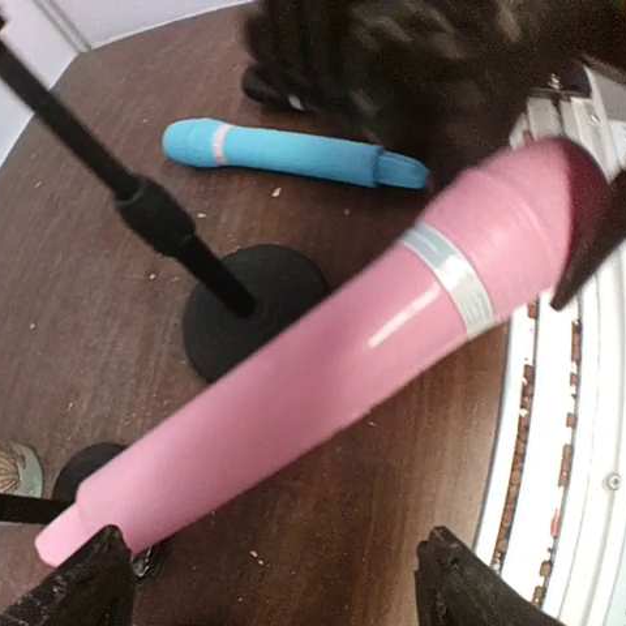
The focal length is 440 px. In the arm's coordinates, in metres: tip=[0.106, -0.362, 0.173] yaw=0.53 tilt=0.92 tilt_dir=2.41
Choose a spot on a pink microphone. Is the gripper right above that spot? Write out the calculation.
Pink microphone: pixel (485, 248)
Going straight down, the gripper lands at: (375, 530)
Gap right in the picture ≈ 0.059 m
Gap up in the picture ≈ 0.072 m
Picture right, in the arm's axes = (cos(yaw), sin(yaw)) = (cos(0.53), sin(0.53)) = (0.863, 0.506)
Picture up, in the arm's axes = (-sin(yaw), cos(yaw)) = (-0.506, 0.863)
Move = gap right × picture right + gap up × picture up = 0.059 × (0.863, 0.506) + 0.072 × (-0.506, 0.863) = (0.014, 0.092) m
Goal = tip + move = (0.106, -0.362) + (0.014, 0.092) = (0.120, -0.270) m
Distance to move = √(0.014² + 0.092²) = 0.093 m
Lined up (within 0.02 m)? 0.093 ≥ 0.02, so no
